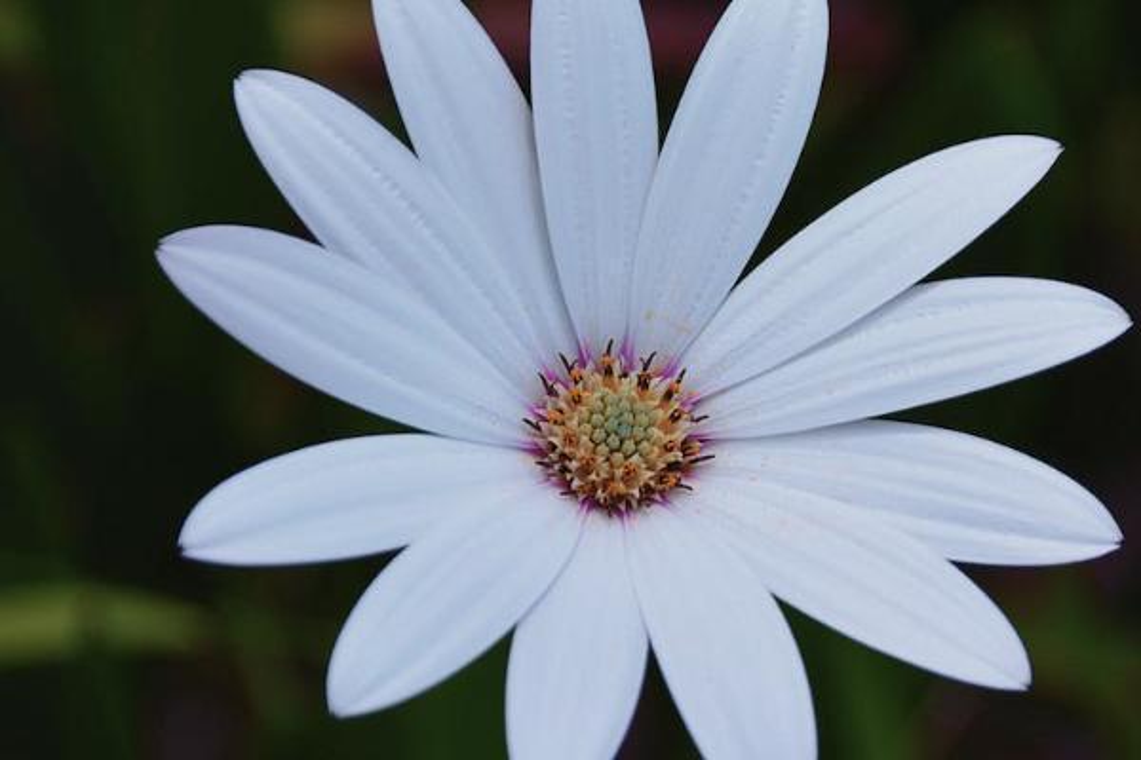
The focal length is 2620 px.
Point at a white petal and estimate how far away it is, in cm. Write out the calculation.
Position in the image: (923, 354)
Opposite edges: (702, 411), (1109, 301)
Size in the image = sqrt((1109 - 702)^2 + (411 - 301)^2) = 422 px
Real size ≈ 2.6 cm
Distance = focal length * real size / size in the image = 2620 * 2.6 / 422 = 16.1 cm
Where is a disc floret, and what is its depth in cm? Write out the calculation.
Position in the image: (617, 432)
Opposite edges: (537, 407), (708, 458)
Size in the image = sqrt((708 - 537)^2 + (458 - 407)^2) = 178 px
Real size ≈ 1.2 cm
Distance = focal length * real size / size in the image = 2620 * 1.2 / 178 = 17.7 cm
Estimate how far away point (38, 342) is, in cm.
21.9
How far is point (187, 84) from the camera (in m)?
0.22
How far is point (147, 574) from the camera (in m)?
0.23
